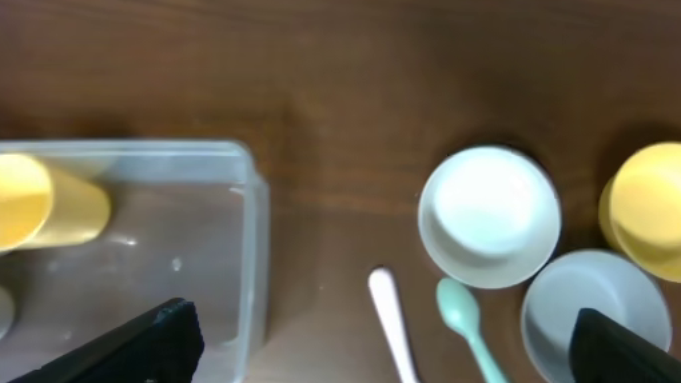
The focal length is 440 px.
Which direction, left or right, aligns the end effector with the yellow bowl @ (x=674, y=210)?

right

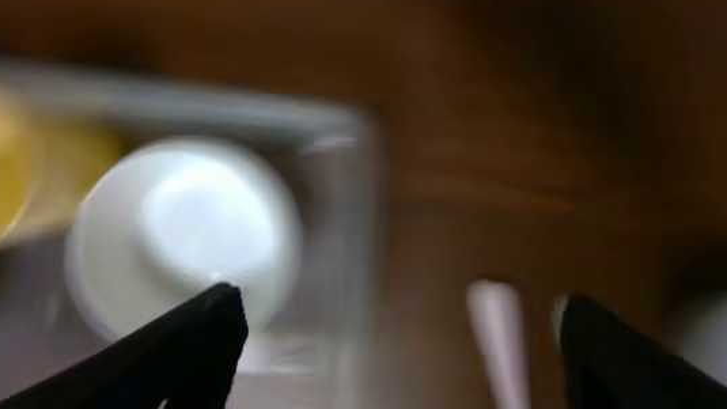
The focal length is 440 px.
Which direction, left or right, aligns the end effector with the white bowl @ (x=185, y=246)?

left

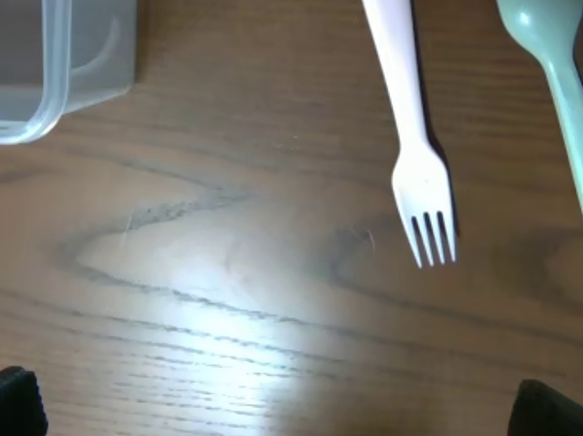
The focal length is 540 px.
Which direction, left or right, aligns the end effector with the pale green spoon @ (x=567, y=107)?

right

